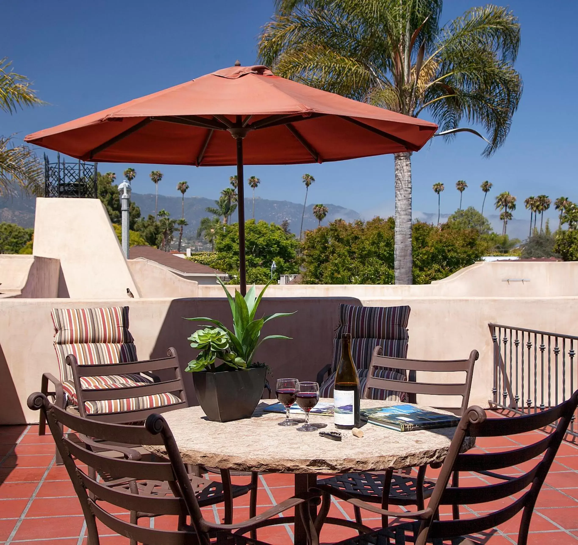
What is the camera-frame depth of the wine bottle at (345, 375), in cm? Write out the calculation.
Opposite edges: (347, 333), (346, 429)
Real size across the view ≈ 36.5 cm
Apparent size = √((347 − 346)² + (429 − 333)²) = 96 px
Focal length ≈ 600 px
Distance from the camera = focal length × real size / apparent size = 600 × 36.5 / 96 = 228.1 cm
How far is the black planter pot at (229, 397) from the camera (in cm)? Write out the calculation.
Opposite edges: (193, 382), (265, 382)
Real size across the view ≈ 28.6 cm
Apparent size = 265 − 193 = 72 px
Distance from the camera = focal length × real size / apparent size = 600 × 28.6 / 72 = 238.3 cm
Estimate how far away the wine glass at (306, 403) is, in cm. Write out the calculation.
Opposite edges: (307, 381), (307, 431)
Real size across the view ≈ 19.1 cm
Apparent size = 431 − 381 = 50 px
Distance from the camera = focal length × real size / apparent size = 600 × 19.1 / 50 = 229.2 cm
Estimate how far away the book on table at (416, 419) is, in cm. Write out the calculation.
Opposite edges: (361, 417), (460, 417)
Real size across the view ≈ 39.3 cm
Apparent size = 460 − 361 = 99 px
Distance from the camera = focal length × real size / apparent size = 600 × 39.3 / 99 = 238.2 cm
